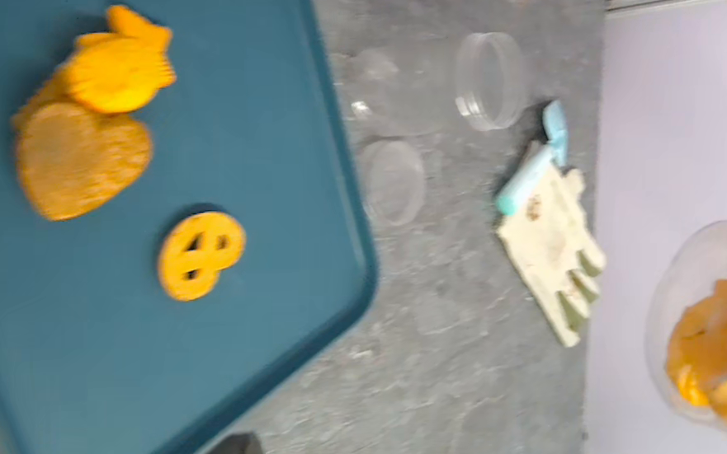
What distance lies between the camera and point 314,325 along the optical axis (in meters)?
0.410

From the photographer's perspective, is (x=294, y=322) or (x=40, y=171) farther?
(x=294, y=322)

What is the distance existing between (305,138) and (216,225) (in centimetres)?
8.2

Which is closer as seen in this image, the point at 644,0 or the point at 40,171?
the point at 40,171

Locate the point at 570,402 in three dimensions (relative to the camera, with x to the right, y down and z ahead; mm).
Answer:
(268, 213, 705)

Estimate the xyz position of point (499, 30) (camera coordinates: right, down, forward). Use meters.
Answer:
(0.144, -0.198, 0.565)

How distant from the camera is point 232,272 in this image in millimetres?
366

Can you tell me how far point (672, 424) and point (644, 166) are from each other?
13.73 inches

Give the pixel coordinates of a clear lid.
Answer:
(394,184)

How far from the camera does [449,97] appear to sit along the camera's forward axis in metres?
0.506

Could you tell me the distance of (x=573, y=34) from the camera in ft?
2.268

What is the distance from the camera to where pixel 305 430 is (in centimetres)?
41.4

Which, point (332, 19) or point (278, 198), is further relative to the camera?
point (332, 19)

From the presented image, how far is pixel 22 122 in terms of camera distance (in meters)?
0.283

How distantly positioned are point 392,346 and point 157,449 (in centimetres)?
17.8

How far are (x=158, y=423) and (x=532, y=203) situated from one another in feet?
1.350

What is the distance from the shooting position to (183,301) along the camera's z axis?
34.7cm

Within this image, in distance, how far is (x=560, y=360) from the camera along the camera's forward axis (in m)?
0.682
